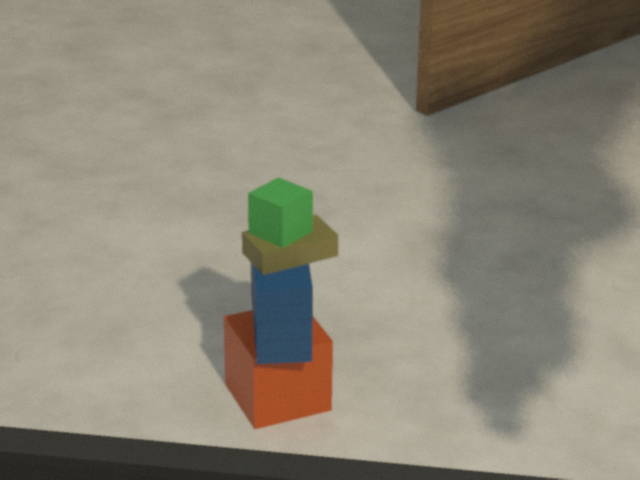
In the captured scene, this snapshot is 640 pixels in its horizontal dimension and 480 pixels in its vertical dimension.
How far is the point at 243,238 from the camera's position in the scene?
862 millimetres

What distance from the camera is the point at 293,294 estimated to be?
83.8 cm

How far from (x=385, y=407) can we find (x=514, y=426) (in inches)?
3.03

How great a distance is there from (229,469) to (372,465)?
4.7cm

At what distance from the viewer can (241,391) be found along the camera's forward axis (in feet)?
2.942

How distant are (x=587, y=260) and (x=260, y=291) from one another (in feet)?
1.035

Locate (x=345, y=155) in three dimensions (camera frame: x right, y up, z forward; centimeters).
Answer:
(2.0, 6.7, 120.2)

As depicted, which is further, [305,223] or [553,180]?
[553,180]

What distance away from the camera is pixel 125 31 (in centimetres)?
142.4

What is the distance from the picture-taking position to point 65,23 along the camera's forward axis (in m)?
1.440

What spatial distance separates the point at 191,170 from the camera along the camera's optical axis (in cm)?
117.6

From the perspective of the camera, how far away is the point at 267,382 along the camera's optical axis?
2.869 ft

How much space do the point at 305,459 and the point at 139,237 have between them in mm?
595

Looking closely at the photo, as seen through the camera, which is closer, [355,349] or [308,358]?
[308,358]

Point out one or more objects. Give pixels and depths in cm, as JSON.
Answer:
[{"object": "cube", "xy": [280, 212], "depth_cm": 83.7}]

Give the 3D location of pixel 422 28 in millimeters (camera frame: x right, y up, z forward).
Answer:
(83, 171, 1231)

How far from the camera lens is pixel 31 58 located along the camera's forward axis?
1.366 meters

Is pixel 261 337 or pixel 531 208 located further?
pixel 531 208
